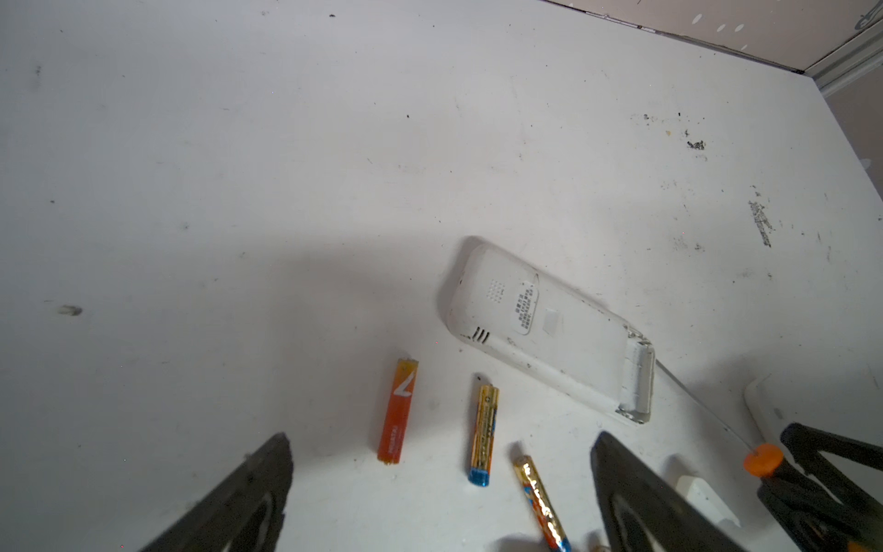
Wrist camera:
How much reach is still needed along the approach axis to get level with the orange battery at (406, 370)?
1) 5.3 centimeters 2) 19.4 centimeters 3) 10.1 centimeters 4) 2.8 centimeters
1
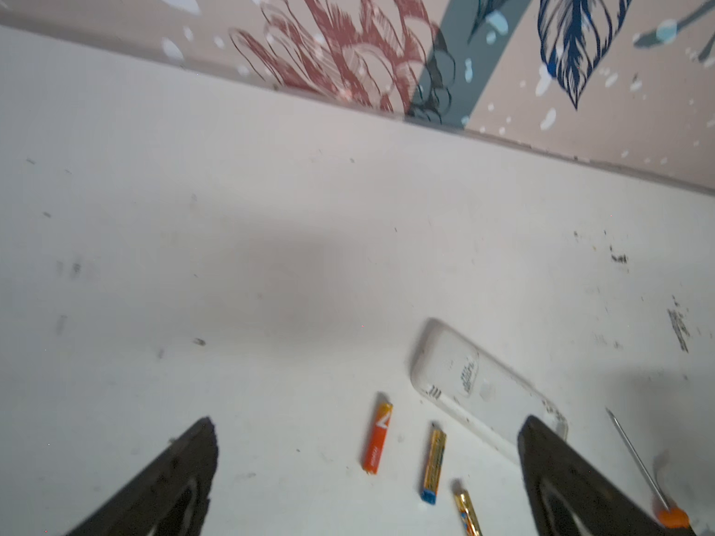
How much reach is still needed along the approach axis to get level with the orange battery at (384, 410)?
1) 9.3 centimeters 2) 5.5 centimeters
1
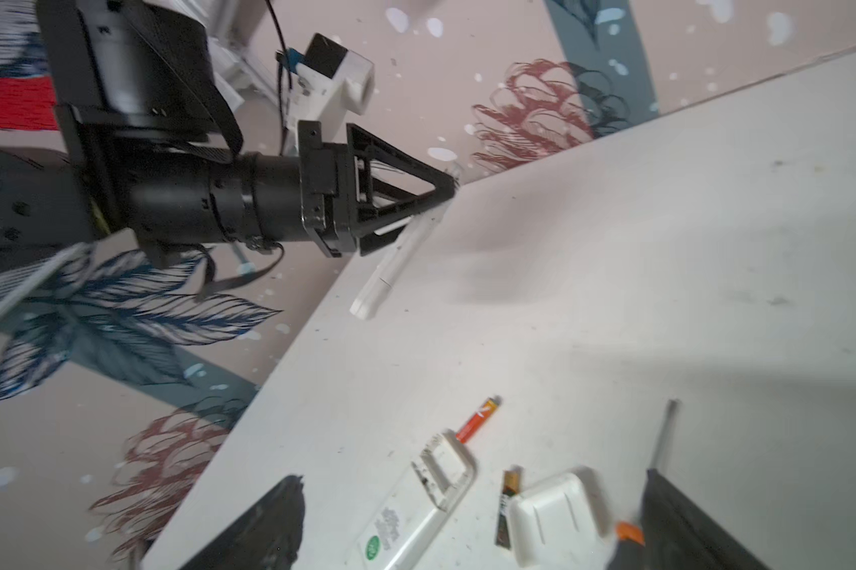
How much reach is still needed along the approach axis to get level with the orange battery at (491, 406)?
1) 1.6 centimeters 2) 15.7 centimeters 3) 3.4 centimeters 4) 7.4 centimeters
2
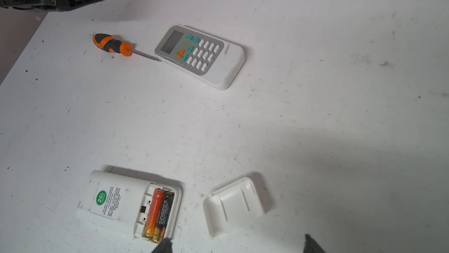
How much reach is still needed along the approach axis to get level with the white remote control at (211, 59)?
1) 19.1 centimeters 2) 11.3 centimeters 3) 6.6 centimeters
1
